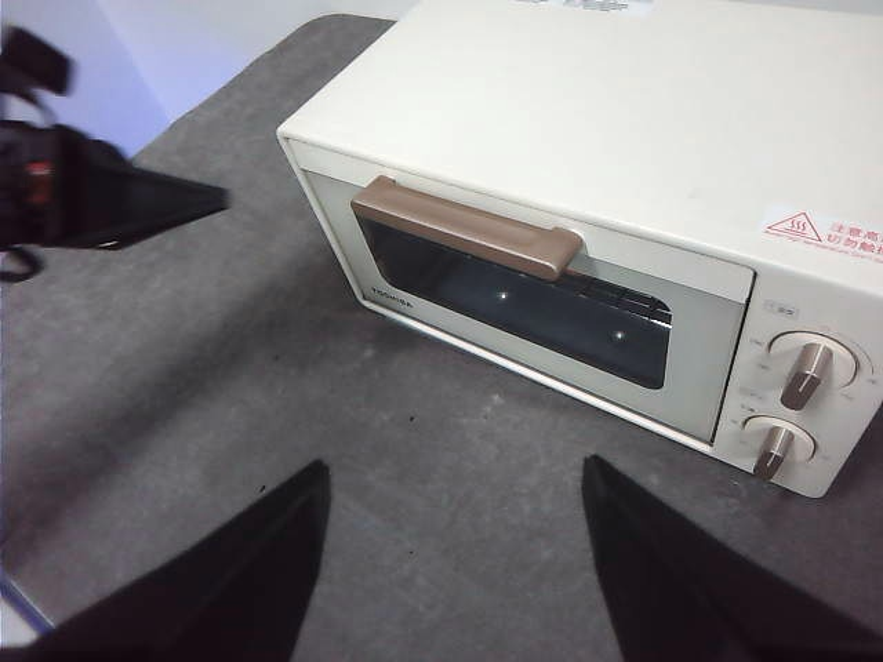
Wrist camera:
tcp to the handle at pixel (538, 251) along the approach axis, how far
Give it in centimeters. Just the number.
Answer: 19.5
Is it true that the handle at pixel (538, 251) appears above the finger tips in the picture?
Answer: yes
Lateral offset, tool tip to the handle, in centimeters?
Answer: right: 4.2
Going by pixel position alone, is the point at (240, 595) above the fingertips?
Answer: no
